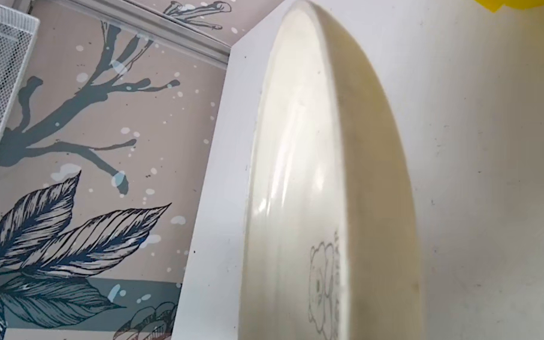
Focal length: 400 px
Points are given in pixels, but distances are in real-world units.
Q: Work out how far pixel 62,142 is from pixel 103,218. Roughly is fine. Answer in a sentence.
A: I'd say 6 inches.
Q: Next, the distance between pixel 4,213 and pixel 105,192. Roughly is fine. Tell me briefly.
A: About 6 inches, straight-line.
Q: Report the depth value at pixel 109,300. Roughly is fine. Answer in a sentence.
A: I'd say 32 inches.
